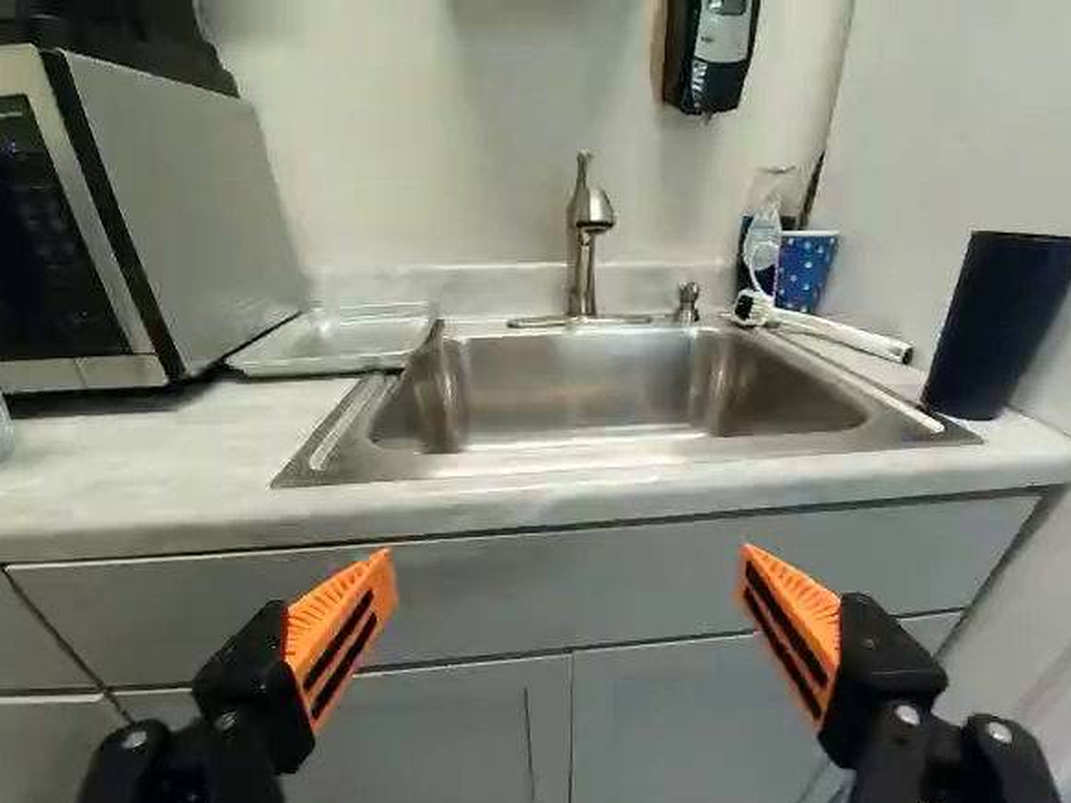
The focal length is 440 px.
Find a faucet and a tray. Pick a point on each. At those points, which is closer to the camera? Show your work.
Faucet: pixel (588, 215), depth ~ 52.1 cm
Tray: pixel (335, 336), depth ~ 72.4 cm
Comparison: 52.1 < 72.4
Closer to the camera: faucet
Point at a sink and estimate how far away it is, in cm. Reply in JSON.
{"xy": [564, 392], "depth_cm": 78.7}
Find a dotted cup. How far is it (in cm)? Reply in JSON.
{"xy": [804, 270], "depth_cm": 71.3}
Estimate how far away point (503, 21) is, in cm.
65.4
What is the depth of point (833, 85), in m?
0.73
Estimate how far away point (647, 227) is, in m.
0.82
